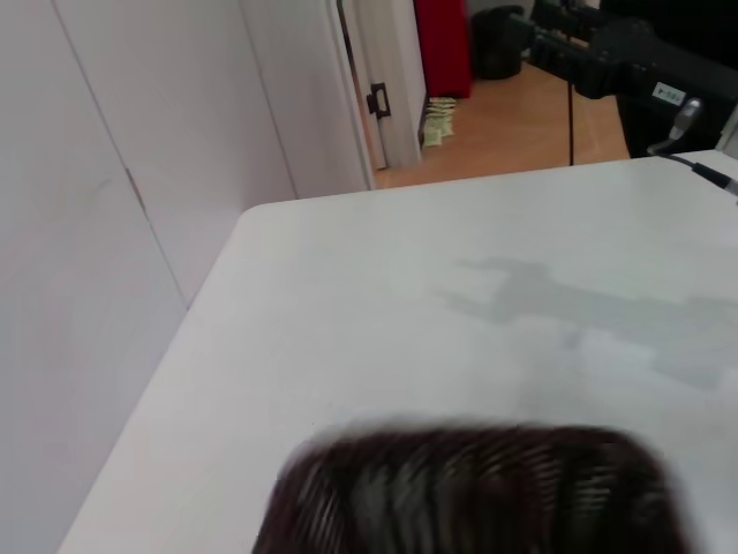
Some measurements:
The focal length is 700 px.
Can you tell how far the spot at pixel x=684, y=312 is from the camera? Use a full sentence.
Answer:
The distance from the camera to the spot at pixel x=684, y=312 is 65.2cm.
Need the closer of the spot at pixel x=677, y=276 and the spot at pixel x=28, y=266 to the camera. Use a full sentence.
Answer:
Of the spot at pixel x=677, y=276 and the spot at pixel x=28, y=266, the shallower in depth is the spot at pixel x=28, y=266.
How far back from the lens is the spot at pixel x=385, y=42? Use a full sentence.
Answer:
The camera sees the spot at pixel x=385, y=42 at a depth of 231.1cm.
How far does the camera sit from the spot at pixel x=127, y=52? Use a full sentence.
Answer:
In camera coordinates, the spot at pixel x=127, y=52 has a depth of 73.1cm.
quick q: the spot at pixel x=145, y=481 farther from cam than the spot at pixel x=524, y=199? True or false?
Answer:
false
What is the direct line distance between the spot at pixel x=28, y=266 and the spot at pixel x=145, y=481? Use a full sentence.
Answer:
The spot at pixel x=28, y=266 and the spot at pixel x=145, y=481 are 20.3cm apart.
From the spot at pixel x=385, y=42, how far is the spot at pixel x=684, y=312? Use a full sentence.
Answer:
The spot at pixel x=385, y=42 and the spot at pixel x=684, y=312 sit about 185.9cm from each other.
